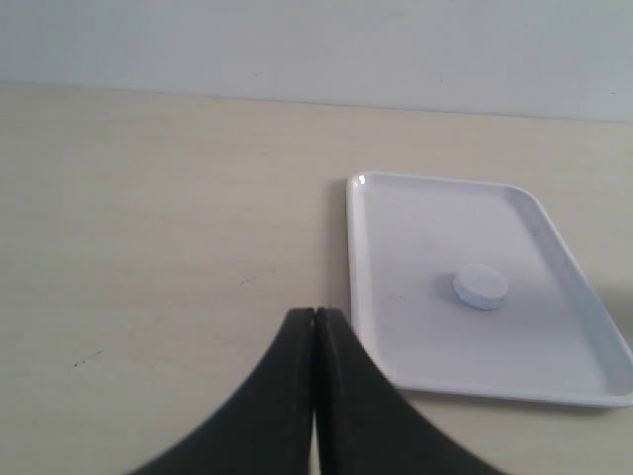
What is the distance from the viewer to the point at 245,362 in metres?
0.303

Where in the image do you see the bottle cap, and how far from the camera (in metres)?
[482,285], 0.361 metres

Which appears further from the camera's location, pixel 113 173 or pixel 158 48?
pixel 158 48

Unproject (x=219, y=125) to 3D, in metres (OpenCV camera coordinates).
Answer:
(-0.112, -0.106, 0.570)

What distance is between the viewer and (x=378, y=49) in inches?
24.29

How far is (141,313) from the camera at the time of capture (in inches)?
12.95

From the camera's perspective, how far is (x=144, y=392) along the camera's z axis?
0.924 ft

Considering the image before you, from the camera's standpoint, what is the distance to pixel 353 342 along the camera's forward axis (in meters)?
0.097

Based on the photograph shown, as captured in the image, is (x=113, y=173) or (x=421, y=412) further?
(x=113, y=173)

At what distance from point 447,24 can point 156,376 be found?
1.711 ft

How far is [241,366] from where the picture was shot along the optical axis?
30.0 cm

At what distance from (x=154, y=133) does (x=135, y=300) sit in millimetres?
255

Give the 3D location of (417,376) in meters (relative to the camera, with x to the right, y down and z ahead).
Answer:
(0.064, 0.101, 0.305)

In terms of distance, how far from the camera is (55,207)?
0.416 metres

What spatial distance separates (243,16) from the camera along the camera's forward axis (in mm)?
577

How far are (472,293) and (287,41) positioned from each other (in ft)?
1.291

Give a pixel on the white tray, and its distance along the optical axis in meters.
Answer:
(396, 208), 0.456 meters

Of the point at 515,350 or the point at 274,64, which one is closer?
the point at 515,350

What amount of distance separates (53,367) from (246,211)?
195 millimetres
